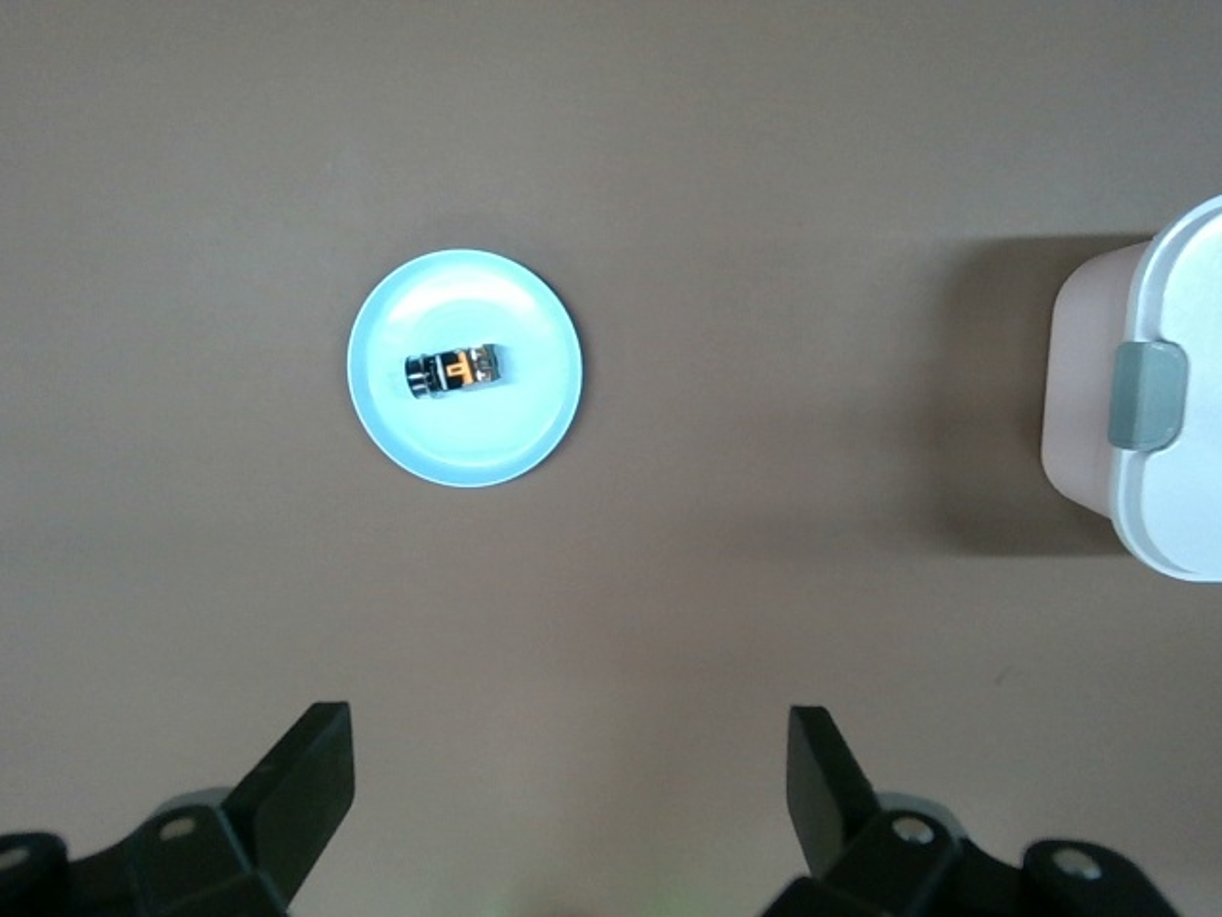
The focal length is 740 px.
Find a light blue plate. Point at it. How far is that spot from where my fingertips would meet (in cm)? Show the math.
Where the fingertips would meet: pixel (570, 746), depth ~ 16.4 cm
Light blue plate: pixel (451, 300), depth ~ 58.0 cm
Ahead = object depth - fingertip depth = 58.0 - 16.4 = 41.6 cm
Right of the fingertips ~ -11.9 cm
Down from the fingertips ~ -19.2 cm
Distance = sqrt(ahead**2 + right**2 + down**2) = sqrt(41.6**2 + (-11.9)**2 + (-19.2)**2) = 47.3 cm
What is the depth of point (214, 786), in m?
0.666
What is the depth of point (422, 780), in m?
0.661
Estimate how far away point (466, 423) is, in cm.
59.8
